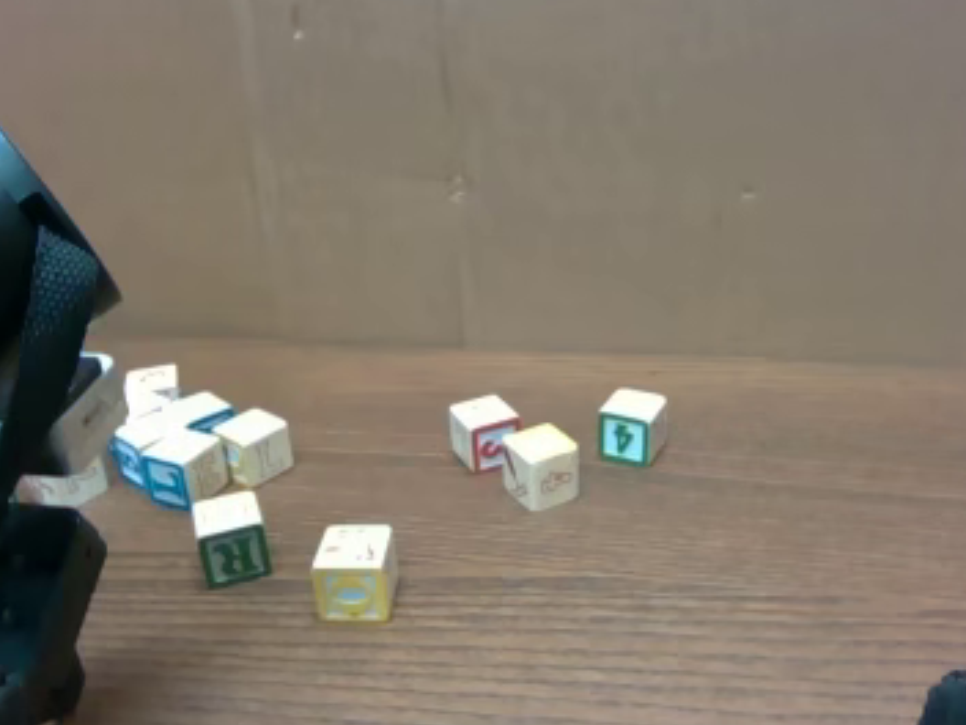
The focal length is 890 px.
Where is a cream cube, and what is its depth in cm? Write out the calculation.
Location: (358, 558)
Edges: (354, 525), (354, 619)
Span in the image = 619 - 525 = 94 px
Actual span ≈ 4.0 cm
Depth = focal length * actual span / span in the image = 890 * 4.0 / 94 = 37.9 cm
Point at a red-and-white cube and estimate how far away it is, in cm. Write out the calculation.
Location: (481, 418)
Edges: (485, 396), (485, 470)
Span in the image = 470 - 396 = 74 px
Actual span ≈ 4.1 cm
Depth = focal length * actual span / span in the image = 890 * 4.1 / 74 = 49.3 cm
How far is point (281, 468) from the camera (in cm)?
49.9
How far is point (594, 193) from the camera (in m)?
0.585
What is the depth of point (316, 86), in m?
0.593
